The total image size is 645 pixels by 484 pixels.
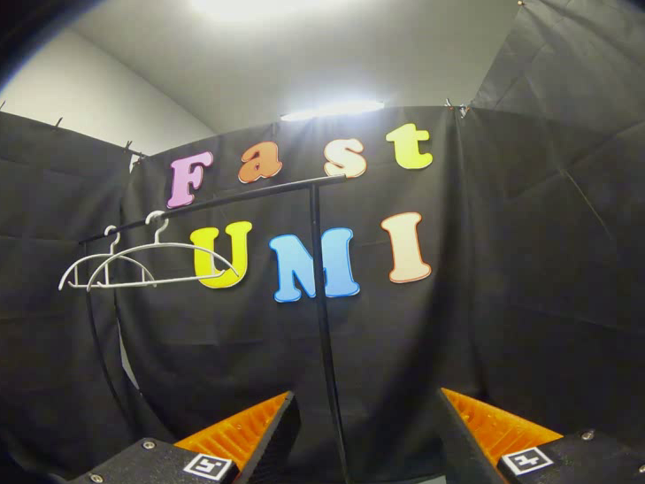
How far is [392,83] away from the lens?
257.8 cm

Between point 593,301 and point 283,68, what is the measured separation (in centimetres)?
303.6

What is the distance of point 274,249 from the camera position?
1.165 m

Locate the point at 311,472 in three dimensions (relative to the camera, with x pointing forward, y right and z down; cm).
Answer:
(82.7, -10.2, 111.1)

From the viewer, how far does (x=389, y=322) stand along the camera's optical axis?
992 millimetres

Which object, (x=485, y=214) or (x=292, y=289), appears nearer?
(x=485, y=214)

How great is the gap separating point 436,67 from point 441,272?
2600 millimetres

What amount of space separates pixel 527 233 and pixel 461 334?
0.519 m

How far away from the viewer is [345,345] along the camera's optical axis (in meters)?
1.000

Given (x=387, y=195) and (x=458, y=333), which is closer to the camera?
(x=458, y=333)

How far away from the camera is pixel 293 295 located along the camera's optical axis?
1.103 metres

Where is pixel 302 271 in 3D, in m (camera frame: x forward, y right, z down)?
(1.124, -0.082, 0.131)

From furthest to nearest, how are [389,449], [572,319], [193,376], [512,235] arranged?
[193,376] → [389,449] → [512,235] → [572,319]

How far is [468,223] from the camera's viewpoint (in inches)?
40.36

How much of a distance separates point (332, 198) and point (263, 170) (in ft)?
1.236

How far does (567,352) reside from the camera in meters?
0.396

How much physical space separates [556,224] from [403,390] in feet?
2.784

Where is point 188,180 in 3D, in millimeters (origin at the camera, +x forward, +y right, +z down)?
(1339, -707, -371)

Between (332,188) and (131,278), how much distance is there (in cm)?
113.0

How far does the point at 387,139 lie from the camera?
1.205 meters

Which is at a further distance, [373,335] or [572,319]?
[373,335]

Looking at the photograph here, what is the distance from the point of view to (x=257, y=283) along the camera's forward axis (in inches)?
44.56

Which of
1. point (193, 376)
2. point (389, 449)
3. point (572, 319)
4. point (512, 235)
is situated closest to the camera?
point (572, 319)
